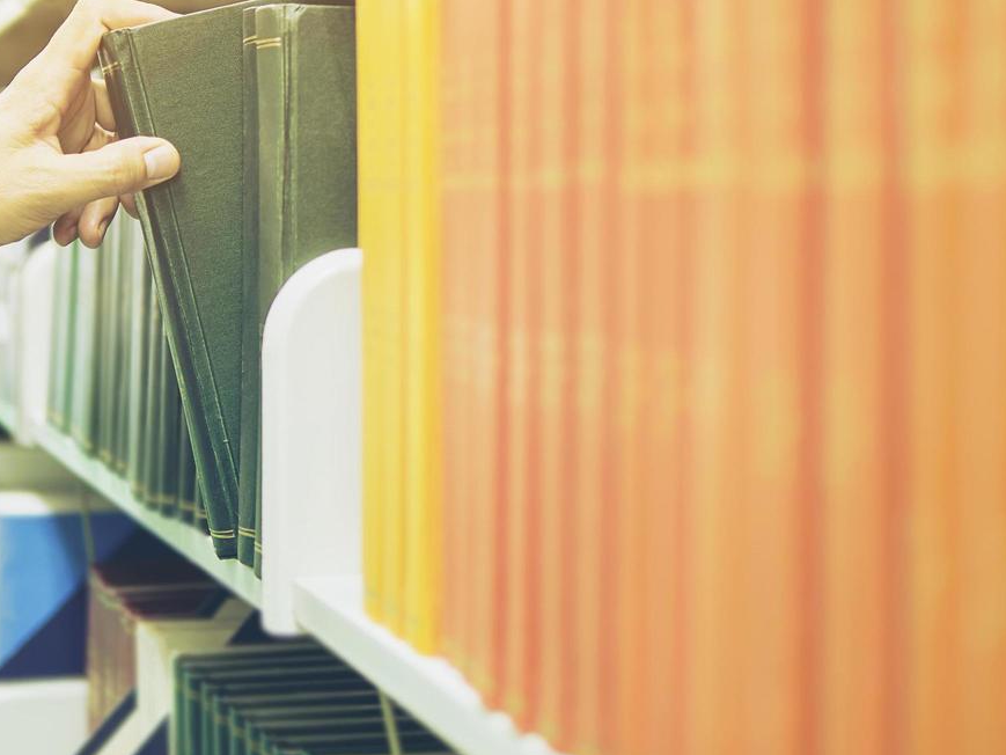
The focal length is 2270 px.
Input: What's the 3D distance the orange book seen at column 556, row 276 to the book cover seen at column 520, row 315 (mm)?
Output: 30mm
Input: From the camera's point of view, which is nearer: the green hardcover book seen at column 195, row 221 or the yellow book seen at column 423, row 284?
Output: the yellow book
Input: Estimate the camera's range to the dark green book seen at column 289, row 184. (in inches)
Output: 39.5in
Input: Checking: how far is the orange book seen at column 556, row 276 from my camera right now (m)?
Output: 0.769m
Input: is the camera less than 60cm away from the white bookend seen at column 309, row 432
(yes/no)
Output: no
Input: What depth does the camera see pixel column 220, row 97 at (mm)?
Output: 1076mm
